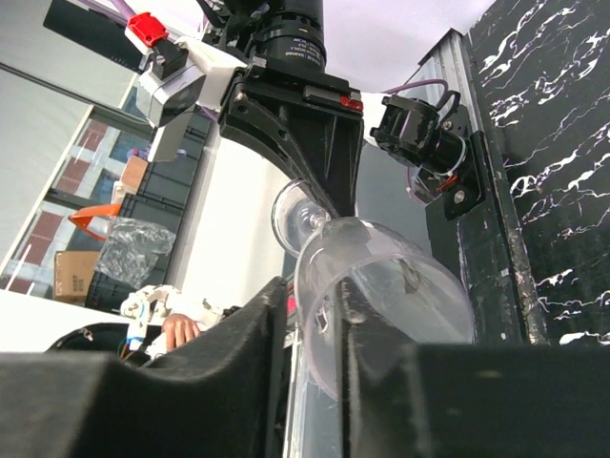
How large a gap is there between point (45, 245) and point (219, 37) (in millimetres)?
2536

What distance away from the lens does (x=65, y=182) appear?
2.656 meters

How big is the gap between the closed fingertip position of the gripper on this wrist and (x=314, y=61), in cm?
22.4

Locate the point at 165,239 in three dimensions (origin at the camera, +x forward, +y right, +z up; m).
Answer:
(2.296, -0.755, -0.060)

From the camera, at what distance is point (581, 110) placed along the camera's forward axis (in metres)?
0.454

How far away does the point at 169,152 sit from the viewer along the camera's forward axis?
112.2cm

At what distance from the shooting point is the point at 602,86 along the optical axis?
439 mm

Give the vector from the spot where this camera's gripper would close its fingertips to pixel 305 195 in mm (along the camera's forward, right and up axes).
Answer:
(164, -1, 45)

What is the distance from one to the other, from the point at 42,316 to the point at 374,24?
77.17 inches

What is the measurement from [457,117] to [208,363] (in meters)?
0.681

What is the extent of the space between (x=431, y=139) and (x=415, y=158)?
0.034 metres

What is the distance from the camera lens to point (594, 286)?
0.378 meters

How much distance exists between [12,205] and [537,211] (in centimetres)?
279.4

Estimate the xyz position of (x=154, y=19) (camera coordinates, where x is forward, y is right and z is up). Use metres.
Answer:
(0.284, -0.100, 0.141)

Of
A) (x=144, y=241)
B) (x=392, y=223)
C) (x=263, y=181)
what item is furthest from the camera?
(x=263, y=181)

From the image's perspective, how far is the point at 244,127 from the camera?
315mm

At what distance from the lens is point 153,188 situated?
250.4cm

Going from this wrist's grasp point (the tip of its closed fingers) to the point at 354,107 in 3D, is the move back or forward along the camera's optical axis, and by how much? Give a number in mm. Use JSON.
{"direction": "forward", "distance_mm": 163}

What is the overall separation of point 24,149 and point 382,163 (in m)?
2.614

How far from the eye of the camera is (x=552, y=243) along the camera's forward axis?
435 mm

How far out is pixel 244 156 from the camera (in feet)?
8.828

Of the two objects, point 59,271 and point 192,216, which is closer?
point 59,271

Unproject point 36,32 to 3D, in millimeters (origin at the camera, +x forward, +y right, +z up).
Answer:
(2986, -1864, 1366)

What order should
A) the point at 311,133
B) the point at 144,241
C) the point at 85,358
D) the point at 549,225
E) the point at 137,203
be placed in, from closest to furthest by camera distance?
the point at 85,358, the point at 311,133, the point at 549,225, the point at 144,241, the point at 137,203

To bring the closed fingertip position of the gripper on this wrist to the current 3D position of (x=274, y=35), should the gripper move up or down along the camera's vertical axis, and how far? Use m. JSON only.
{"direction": "up", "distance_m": 0.166}

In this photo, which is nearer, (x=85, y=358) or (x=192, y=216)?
(x=85, y=358)

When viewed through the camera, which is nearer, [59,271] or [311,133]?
[311,133]
